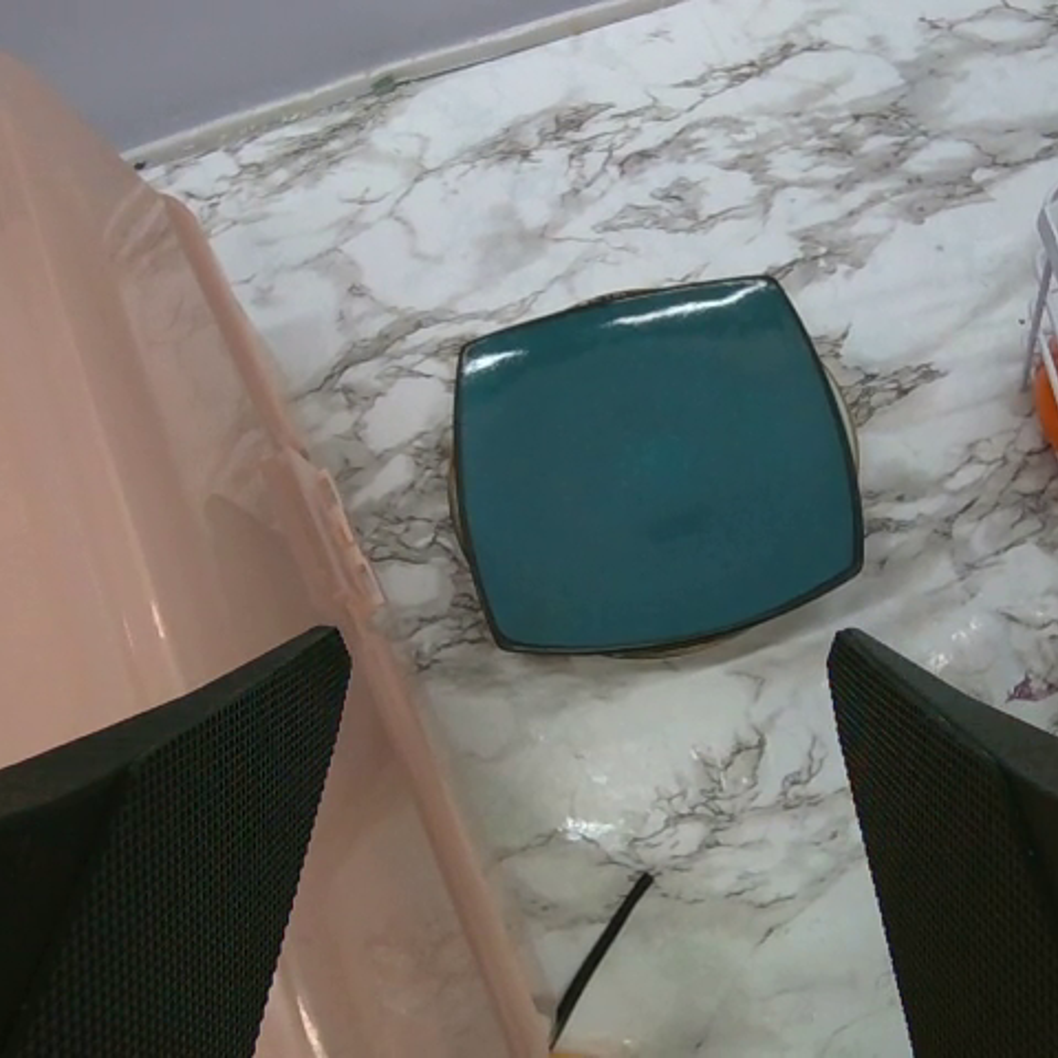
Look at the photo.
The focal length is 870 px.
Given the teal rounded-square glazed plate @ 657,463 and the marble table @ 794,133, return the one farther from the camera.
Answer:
marble table
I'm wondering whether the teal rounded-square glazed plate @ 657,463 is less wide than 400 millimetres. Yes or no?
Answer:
Yes.
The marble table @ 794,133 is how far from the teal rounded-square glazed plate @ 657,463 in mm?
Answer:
256
